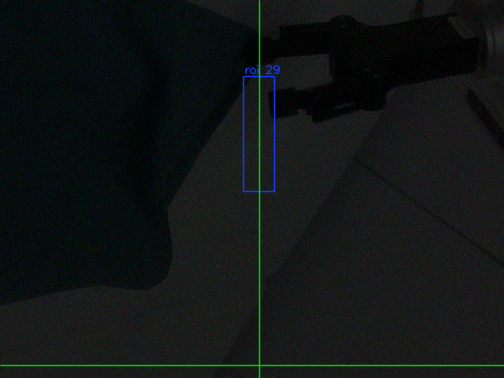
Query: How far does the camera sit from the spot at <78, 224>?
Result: 524 mm
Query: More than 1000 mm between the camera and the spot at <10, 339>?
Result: Nope
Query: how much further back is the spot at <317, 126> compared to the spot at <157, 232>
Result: 200 mm
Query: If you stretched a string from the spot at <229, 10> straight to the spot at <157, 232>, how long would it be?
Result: 171 mm
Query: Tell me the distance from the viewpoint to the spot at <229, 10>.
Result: 528 mm
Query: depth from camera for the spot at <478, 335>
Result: 895 mm
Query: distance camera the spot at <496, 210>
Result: 894 mm
